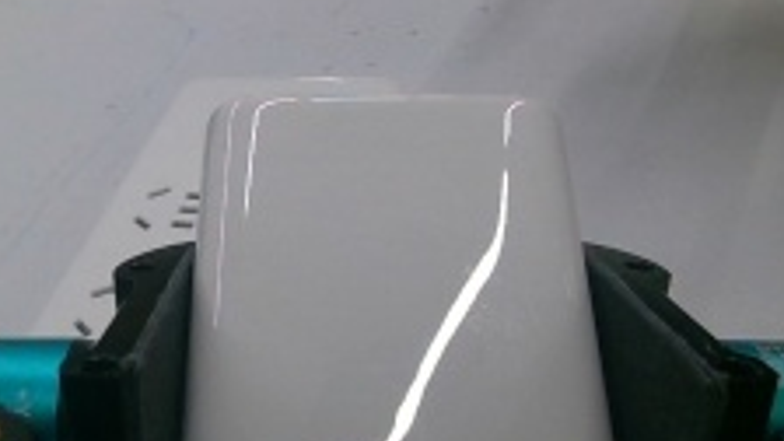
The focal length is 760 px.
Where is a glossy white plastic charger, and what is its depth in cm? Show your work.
Location: (393, 390)
Endpoints: (194, 306), (589, 306)
Size in the image = 589 - 194 = 395 px
Physical size ~ 4.8 cm
Distance from the camera = focal length * physical size / size in the image = 760 * 4.8 / 395 = 9.2 cm
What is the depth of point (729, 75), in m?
0.278
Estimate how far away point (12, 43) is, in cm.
40.4
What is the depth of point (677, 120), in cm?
26.8
